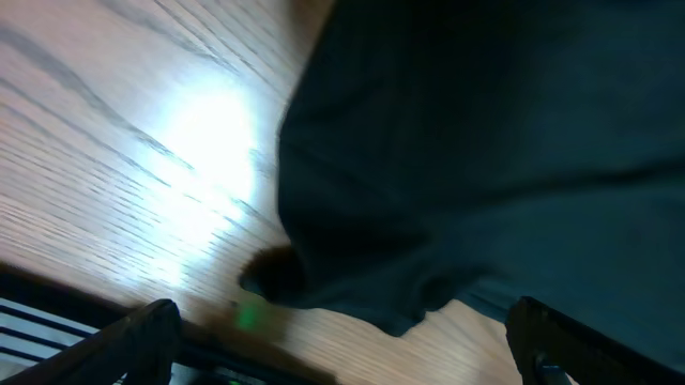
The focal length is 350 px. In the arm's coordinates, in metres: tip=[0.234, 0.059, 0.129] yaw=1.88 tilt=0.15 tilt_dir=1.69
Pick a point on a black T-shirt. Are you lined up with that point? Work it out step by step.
Black T-shirt: at (482, 158)
Going straight down, the gripper lands at: (310, 141)
Offset right in the picture ~ 0.118 m
Offset up in the picture ~ -0.017 m
Picture right, in the arm's axes = (cos(yaw), sin(yaw)) = (cos(1.88), sin(1.88)) = (-0.304, 0.953)
Picture up, in the arm's axes = (-sin(yaw), cos(yaw)) = (-0.953, -0.304)
Move = offset right * picture right + offset up * picture up = 0.118 * (-0.304, 0.953) + (-0.017) * (-0.953, -0.304) = (-0.020, 0.118) m
Goal = tip + move = (0.234, 0.059) + (-0.020, 0.118) = (0.214, 0.177) m
Distance to move = sqrt((-0.020)**2 + 0.118**2) = 0.120 m
Lined up (within 0.02 m)? 0.120 >= 0.02, so no
